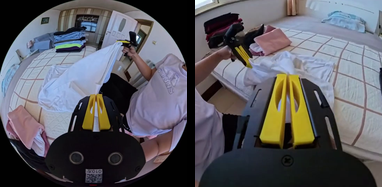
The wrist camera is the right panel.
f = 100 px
Q1. Tell me the distance from the viewpoint to pixel (255, 35).
A1. ~601 millimetres.

Q2. Range to pixel (301, 27)?
A2. ~1104 millimetres.

Q3. Looking at this photo, what's the depth of pixel (309, 21)?
A3. ~1341 millimetres.

